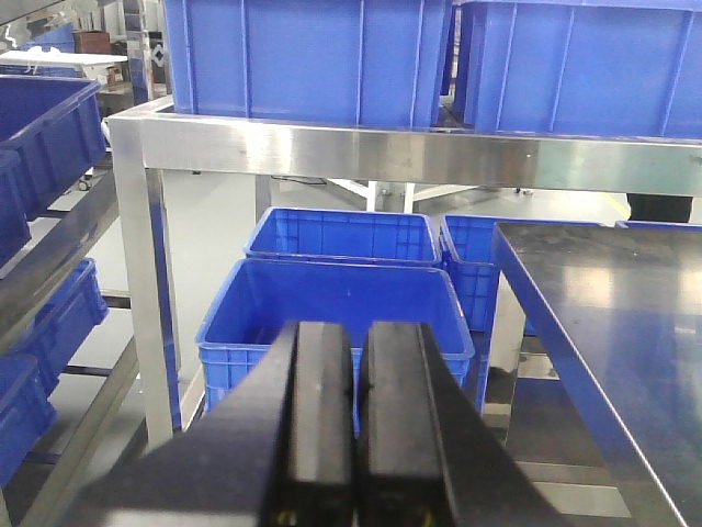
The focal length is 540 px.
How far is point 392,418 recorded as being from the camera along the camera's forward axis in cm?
8.5

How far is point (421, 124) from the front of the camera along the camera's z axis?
25.50 inches

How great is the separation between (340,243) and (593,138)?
0.842 metres

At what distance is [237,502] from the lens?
0.198ft

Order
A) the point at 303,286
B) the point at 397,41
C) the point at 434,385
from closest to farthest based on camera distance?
the point at 434,385
the point at 397,41
the point at 303,286

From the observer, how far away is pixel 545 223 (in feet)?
2.109

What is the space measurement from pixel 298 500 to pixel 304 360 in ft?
0.095

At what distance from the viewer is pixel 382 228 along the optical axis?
1381 mm

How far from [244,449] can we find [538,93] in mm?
660

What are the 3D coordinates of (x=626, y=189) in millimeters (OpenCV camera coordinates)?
(334, -57, 634)

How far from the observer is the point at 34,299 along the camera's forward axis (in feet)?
2.995

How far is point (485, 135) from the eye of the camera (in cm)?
61.5

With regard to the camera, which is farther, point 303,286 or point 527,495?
point 303,286

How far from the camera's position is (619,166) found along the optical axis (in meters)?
0.620

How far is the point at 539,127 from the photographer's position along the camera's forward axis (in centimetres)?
66.3

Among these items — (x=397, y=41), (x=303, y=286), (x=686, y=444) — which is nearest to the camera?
(x=686, y=444)

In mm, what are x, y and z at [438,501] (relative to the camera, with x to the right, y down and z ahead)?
(13, 34, 71)

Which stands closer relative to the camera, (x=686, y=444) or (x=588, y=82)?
(x=686, y=444)

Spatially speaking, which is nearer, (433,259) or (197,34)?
(197,34)

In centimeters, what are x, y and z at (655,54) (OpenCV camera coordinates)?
(36.4, -21.3, 62.9)

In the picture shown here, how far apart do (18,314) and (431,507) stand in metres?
0.956

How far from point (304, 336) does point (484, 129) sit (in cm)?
60.7

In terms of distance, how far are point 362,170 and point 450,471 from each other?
0.571 m
